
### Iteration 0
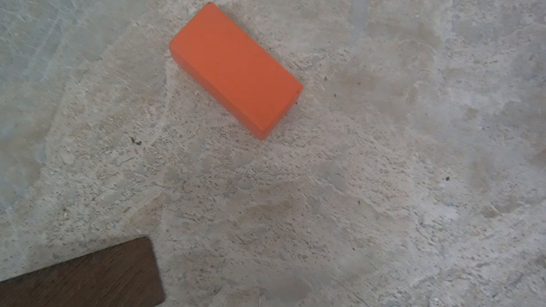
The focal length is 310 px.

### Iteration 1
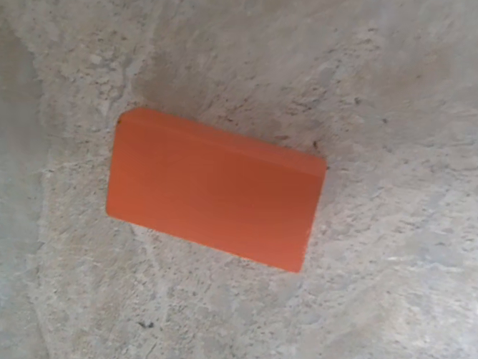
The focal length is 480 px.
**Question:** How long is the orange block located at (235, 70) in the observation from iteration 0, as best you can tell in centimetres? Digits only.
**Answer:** 6.2

